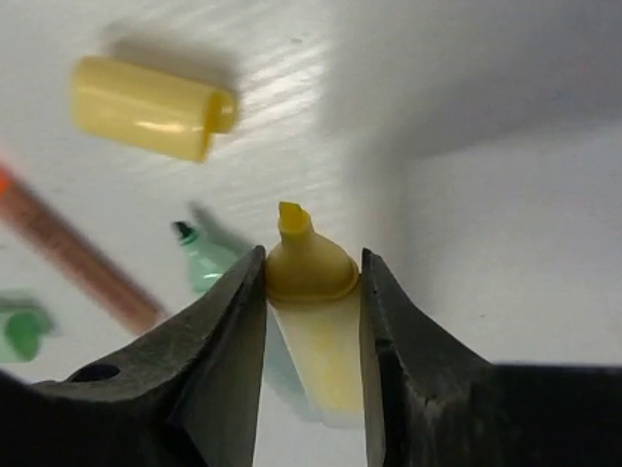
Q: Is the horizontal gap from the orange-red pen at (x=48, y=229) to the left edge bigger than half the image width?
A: No.
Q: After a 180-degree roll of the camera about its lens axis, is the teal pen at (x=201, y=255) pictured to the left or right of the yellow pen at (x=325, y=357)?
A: Right.
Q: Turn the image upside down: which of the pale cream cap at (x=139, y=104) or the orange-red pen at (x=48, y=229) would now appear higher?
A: The orange-red pen.
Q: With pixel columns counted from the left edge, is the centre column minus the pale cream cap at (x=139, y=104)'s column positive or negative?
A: Positive.
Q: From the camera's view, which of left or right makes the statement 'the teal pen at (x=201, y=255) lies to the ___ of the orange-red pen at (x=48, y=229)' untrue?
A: Left.
